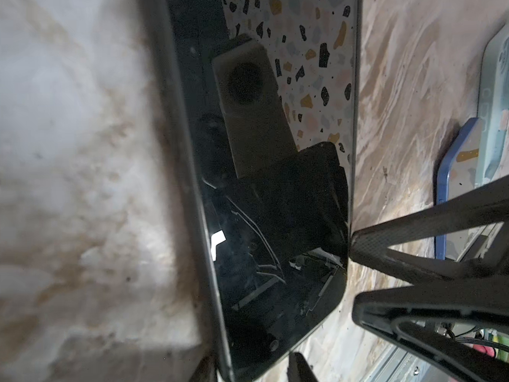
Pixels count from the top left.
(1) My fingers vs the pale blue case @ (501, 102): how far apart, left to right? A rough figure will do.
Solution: 24 cm to the right
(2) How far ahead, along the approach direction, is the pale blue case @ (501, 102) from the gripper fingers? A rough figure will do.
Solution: 20 cm
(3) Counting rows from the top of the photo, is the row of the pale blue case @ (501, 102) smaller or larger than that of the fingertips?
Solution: smaller
